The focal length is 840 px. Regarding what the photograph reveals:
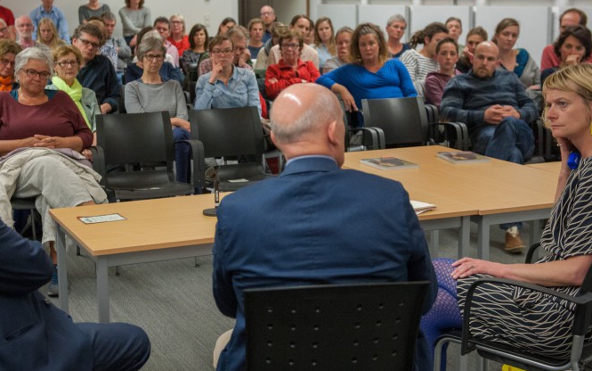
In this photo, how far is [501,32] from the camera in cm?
723

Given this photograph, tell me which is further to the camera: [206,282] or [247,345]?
[206,282]

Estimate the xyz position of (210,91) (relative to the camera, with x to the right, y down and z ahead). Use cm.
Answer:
(-65, -71, 631)

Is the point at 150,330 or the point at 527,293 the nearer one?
the point at 527,293

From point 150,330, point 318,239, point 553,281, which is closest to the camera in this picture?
point 318,239

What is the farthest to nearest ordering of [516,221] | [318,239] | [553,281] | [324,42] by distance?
[324,42], [516,221], [553,281], [318,239]

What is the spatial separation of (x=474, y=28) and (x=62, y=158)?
462 centimetres

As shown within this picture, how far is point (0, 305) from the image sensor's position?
2.15 meters

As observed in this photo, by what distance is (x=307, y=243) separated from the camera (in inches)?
78.7

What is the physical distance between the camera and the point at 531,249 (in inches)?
129

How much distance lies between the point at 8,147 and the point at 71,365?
276 centimetres

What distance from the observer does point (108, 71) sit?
671 centimetres

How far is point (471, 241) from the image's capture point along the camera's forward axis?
5.89 meters

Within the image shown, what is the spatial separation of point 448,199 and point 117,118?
252cm

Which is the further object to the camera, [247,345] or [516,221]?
[516,221]

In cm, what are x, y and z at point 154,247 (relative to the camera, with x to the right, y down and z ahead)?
(-50, 22, 294)

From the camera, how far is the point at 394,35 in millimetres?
8841

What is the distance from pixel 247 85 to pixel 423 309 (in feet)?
14.9

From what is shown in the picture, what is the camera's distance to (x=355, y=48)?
676cm

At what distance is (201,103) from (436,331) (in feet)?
12.3

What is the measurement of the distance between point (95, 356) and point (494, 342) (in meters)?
1.27

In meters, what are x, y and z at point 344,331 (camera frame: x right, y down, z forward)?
(0.11, 0.35, 2.02)

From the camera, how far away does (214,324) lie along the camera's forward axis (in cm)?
428
